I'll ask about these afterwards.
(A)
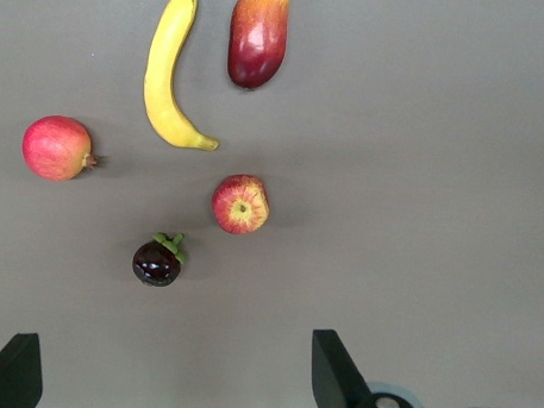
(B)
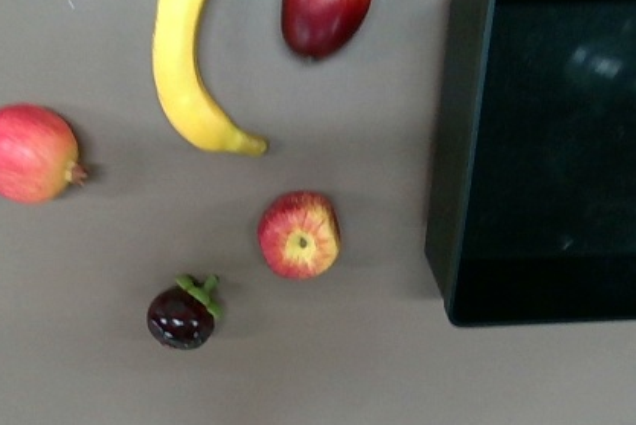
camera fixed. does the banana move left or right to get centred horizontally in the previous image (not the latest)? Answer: right
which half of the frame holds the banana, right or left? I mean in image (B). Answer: left
